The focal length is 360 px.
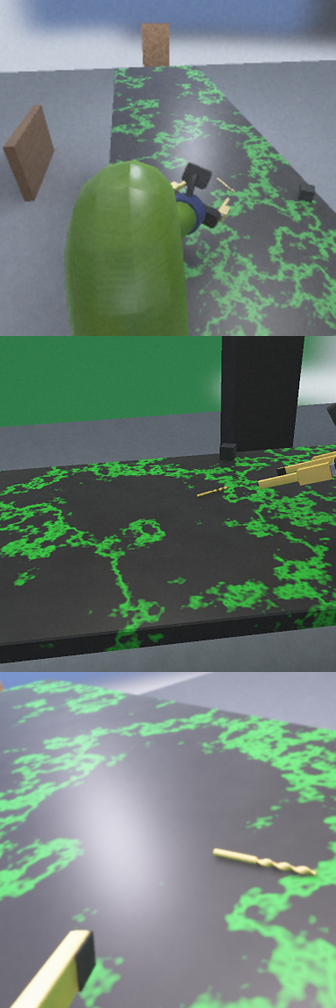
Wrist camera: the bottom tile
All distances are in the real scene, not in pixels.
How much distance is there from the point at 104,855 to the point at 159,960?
0.406 feet

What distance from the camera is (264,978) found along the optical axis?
174 mm

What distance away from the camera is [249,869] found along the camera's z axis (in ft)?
0.800

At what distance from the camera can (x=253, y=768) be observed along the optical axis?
0.378 m

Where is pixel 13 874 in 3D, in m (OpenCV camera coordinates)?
(-0.124, 0.028, 0.308)

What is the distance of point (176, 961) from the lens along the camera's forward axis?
0.196 meters

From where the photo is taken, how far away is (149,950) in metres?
0.207

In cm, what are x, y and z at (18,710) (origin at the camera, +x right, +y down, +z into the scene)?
(-37.2, -32.7, 95.2)

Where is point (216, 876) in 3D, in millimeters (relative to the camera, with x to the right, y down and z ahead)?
(34, 25, 246)

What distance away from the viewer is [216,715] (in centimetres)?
57.2

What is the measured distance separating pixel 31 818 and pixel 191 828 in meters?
0.182

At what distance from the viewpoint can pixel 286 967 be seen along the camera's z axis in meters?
0.175

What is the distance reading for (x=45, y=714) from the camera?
2.745 feet

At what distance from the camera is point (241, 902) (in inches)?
8.66
